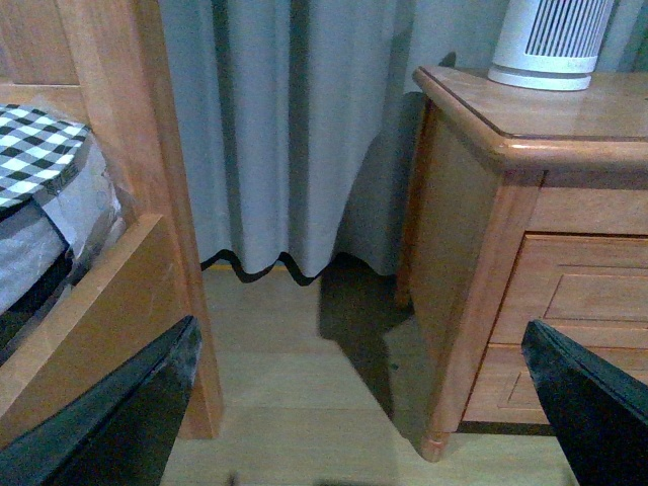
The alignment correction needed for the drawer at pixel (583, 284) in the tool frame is 10.3 inches right and 6.7 inches down.
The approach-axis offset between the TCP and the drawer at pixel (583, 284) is 10.4 inches.
